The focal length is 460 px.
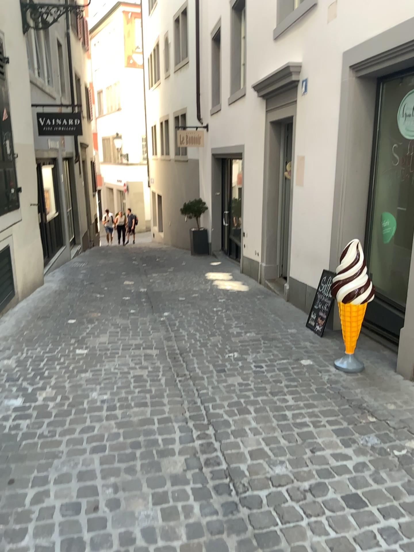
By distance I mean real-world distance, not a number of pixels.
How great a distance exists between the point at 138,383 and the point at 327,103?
3.12 metres

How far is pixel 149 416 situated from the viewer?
273cm

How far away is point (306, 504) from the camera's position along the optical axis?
195 centimetres

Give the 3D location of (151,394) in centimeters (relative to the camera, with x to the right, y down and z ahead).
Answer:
(-38, 79, 304)

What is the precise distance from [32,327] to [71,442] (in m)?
2.42

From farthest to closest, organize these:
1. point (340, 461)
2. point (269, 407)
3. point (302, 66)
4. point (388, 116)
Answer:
1. point (302, 66)
2. point (388, 116)
3. point (269, 407)
4. point (340, 461)

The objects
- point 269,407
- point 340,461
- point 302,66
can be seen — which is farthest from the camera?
point 302,66

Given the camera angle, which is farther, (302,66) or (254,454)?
(302,66)

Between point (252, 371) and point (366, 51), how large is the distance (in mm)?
2593

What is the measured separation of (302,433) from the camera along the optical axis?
8.17ft

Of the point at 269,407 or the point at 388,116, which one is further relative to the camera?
the point at 388,116

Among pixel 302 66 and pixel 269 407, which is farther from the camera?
pixel 302 66

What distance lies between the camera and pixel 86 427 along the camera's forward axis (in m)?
2.61

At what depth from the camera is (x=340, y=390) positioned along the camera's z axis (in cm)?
301

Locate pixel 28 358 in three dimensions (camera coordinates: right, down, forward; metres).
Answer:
(-1.45, 0.68, 3.72)

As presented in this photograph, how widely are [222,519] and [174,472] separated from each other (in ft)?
1.22

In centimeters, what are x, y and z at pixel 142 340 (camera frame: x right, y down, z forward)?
(-60, 61, 423)

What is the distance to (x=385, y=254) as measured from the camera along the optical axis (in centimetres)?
418

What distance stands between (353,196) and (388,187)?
1.17 feet

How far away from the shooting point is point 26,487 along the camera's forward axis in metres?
2.10

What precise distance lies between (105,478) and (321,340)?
2468mm

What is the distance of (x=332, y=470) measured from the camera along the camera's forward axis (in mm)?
2168

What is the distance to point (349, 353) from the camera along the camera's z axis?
11.3 ft
